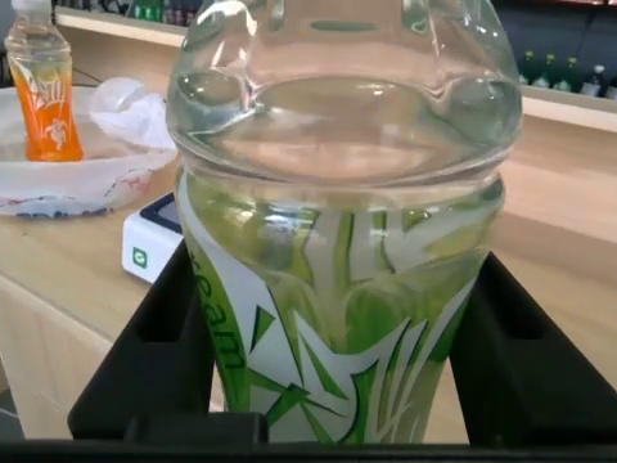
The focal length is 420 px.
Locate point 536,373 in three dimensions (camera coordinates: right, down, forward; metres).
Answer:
(0.039, 0.024, 0.072)

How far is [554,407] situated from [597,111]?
49.9 centimetres

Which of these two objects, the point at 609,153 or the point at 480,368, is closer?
the point at 480,368

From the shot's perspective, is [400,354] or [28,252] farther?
[28,252]

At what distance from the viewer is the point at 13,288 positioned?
37.6cm

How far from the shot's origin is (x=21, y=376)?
44.8cm

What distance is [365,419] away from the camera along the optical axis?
3.53 inches

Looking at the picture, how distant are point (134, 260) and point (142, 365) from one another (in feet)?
1.076

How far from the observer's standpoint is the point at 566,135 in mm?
540

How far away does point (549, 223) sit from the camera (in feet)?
1.946

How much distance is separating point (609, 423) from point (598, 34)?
215.0 centimetres

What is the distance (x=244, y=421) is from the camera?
0.062 meters

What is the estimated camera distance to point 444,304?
0.083 metres

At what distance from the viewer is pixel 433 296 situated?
81mm

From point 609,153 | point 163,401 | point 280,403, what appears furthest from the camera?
point 609,153

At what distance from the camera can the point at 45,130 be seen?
0.524 meters

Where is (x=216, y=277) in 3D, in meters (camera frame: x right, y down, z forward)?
(-0.018, 0.009, 0.081)

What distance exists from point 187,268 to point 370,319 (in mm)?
46

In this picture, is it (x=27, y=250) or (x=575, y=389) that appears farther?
(x=27, y=250)

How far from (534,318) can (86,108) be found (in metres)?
0.656

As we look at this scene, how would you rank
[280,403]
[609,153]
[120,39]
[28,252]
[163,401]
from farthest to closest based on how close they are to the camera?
[120,39] > [609,153] > [28,252] > [280,403] > [163,401]

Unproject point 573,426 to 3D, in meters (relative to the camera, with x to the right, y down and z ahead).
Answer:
(0.039, 0.029, 0.063)

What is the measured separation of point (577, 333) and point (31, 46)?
0.662 metres
